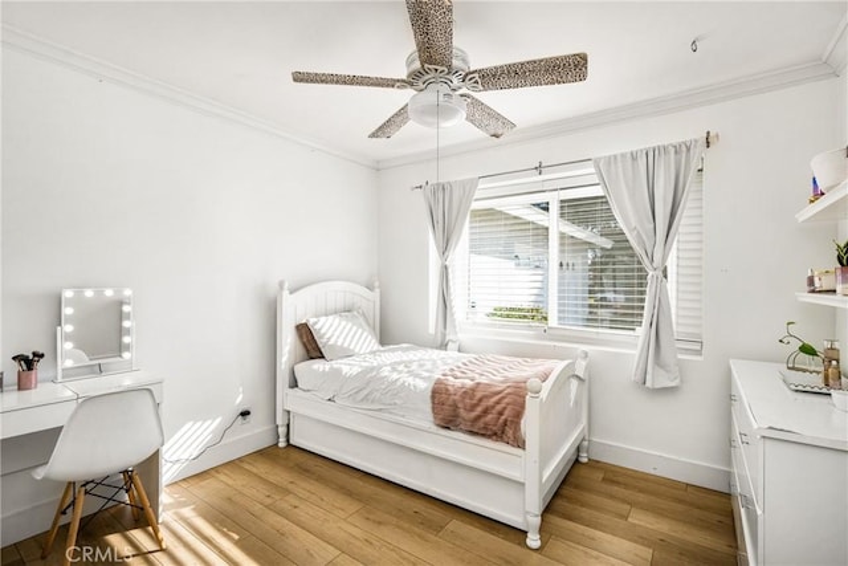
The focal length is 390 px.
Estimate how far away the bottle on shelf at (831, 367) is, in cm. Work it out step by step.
Opposite edges: (831, 339), (832, 389)
True span ≈ 22.0 cm
Span in the image = √((832 - 831)² + (389 - 339)²) = 50 px
Distance = focal length · true span / span in the image = 390 · 22.0 / 50 = 171.6 cm
